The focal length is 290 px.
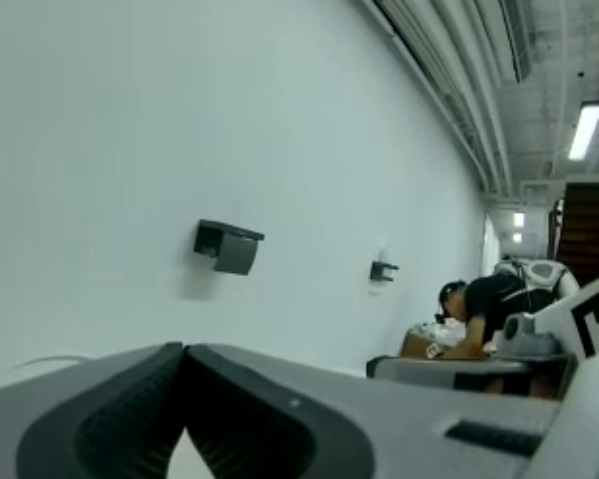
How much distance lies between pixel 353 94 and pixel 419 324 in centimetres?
196.2

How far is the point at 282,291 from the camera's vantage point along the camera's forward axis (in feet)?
3.758

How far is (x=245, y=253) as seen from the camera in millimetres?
834

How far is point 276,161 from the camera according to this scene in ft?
3.431

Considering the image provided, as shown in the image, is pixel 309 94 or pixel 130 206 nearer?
pixel 130 206

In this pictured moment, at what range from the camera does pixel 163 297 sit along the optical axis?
756mm

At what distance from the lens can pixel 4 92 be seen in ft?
1.182

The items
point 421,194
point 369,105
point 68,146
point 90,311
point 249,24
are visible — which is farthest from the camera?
point 421,194

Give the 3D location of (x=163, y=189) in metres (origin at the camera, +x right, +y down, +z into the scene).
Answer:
(-0.356, -0.134, 0.715)

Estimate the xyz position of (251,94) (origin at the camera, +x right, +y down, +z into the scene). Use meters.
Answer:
(-0.141, -0.495, 0.924)

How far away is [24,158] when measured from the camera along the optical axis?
1.391ft

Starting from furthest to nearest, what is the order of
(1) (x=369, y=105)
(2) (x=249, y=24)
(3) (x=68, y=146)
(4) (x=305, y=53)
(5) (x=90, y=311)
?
(1) (x=369, y=105), (4) (x=305, y=53), (2) (x=249, y=24), (5) (x=90, y=311), (3) (x=68, y=146)

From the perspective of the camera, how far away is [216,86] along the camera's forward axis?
2.653 ft

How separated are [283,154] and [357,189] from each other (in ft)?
1.855

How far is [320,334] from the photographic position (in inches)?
55.50

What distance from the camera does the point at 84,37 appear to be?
1.568 feet

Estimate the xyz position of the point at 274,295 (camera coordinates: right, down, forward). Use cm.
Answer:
(-8.8, 21.1, 111.6)

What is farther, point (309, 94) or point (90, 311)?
point (309, 94)

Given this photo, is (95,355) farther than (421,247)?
No

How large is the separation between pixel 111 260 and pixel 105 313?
0.142 metres

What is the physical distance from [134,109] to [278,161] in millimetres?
554

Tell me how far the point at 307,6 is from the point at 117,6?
0.924m

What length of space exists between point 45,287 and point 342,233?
1217mm
